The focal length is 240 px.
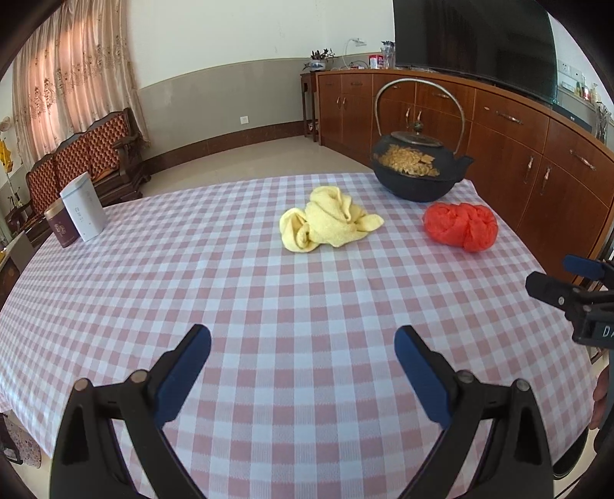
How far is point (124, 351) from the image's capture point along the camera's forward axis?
0.171 meters

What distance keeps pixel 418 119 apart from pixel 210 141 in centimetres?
201.8

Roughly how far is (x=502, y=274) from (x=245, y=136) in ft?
8.502

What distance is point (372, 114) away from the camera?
1.313 meters

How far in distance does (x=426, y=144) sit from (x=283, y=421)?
360mm

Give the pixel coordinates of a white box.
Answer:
(85, 207)

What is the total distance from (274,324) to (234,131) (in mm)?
2543

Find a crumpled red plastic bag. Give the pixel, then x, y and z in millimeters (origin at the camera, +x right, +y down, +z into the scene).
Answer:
(461,225), at (181, -40, 215)

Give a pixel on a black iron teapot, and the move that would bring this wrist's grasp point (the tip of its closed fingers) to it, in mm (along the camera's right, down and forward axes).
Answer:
[418, 169], offset (161, -159, 140)

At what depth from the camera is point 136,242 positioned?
1.016ft

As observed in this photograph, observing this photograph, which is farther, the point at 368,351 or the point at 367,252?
the point at 367,252

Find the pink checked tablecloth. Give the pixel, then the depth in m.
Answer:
(269, 299), 0.214 m

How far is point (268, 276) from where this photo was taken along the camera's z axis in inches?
9.30

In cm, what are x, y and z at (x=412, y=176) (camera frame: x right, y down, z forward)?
(15.2, -11.5, 27.8)

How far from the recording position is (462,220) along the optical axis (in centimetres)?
21.5

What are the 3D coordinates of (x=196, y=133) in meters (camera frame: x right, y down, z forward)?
(-1.082, -1.342, 2.011)

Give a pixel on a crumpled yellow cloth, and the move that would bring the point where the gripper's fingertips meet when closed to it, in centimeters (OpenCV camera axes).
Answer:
[330, 225], offset (3.0, -7.1, 10.0)

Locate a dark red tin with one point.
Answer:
(61, 228)

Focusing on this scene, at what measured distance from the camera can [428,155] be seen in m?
0.264

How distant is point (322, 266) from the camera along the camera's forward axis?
0.789 ft

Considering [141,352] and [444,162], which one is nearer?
[141,352]

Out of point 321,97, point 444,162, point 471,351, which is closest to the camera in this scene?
point 471,351

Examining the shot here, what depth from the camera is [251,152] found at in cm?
208.9
